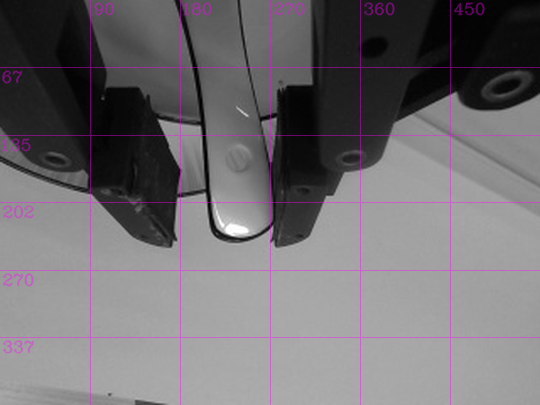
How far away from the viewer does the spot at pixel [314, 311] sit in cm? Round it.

23 cm

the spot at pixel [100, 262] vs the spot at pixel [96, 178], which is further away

the spot at pixel [100, 262]

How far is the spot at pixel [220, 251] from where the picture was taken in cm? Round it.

19 cm

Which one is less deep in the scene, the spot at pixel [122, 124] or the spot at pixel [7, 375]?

the spot at pixel [122, 124]

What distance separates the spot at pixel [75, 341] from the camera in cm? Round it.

19 cm

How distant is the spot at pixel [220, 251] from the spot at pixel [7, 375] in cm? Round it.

14 cm

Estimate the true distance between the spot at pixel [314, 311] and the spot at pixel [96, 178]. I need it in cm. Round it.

18 cm

